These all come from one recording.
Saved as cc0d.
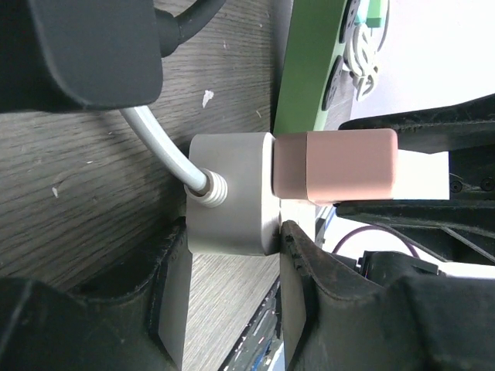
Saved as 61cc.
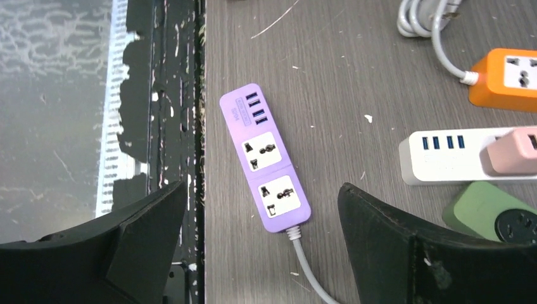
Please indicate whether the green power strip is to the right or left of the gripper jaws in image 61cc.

right

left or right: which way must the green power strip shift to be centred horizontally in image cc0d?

left

